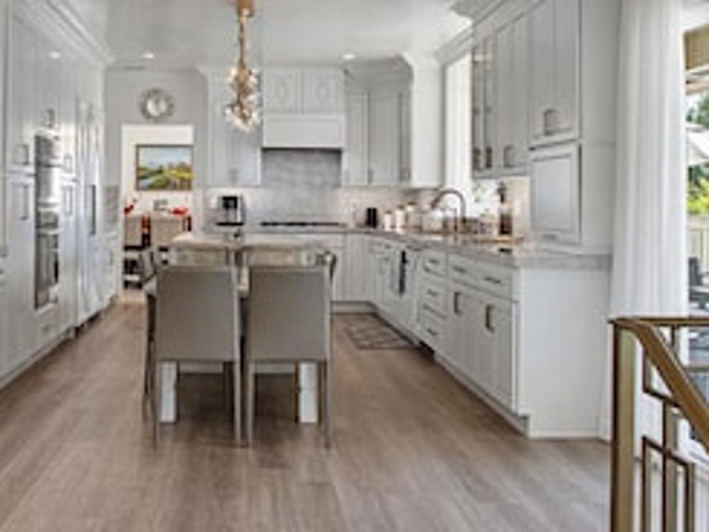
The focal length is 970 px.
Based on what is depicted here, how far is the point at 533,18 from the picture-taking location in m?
5.78

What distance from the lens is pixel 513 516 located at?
3795 mm

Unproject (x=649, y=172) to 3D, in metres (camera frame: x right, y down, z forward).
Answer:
(1.31, -0.43, 4.55)

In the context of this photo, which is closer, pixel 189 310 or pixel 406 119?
pixel 189 310

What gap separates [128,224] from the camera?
11.8 m

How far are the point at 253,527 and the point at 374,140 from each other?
290 inches

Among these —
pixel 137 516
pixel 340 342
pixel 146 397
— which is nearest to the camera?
pixel 137 516

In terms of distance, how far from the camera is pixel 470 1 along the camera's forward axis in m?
6.87

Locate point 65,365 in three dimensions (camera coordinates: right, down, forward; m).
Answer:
(-2.06, 0.71, 6.75)

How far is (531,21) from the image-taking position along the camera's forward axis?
583 centimetres

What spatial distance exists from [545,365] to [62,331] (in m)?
4.01

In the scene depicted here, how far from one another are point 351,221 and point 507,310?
226 inches

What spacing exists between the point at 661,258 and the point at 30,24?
425 cm

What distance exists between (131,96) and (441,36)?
3982 millimetres

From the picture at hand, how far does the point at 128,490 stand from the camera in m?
3.92

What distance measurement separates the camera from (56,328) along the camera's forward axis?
721 cm

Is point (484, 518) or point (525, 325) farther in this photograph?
point (525, 325)

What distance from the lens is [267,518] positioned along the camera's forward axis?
3635mm

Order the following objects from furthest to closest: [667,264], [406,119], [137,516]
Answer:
[406,119] → [667,264] → [137,516]

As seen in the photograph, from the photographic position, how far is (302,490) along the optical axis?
4.03 m

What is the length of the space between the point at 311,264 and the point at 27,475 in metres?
1.94

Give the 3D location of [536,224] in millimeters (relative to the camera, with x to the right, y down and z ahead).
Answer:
(1045, -252, 5846)

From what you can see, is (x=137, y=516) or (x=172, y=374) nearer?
(x=137, y=516)
